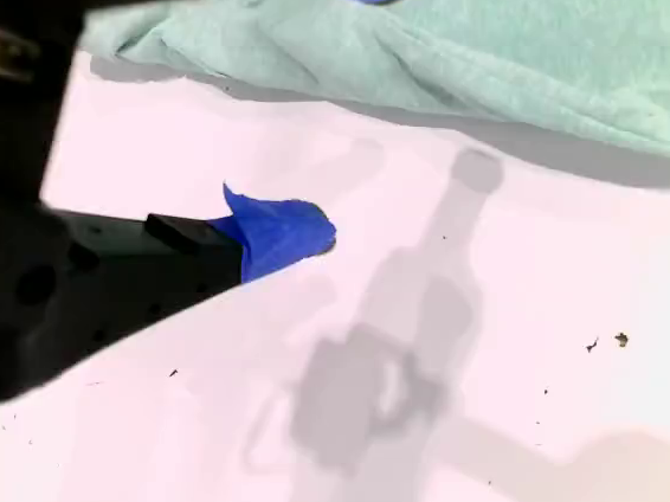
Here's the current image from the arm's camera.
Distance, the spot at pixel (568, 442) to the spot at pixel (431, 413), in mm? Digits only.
43
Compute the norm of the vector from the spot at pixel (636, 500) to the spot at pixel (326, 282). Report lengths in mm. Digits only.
125
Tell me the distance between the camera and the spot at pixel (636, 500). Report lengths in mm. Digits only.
134
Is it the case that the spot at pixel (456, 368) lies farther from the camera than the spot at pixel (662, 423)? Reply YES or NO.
YES.
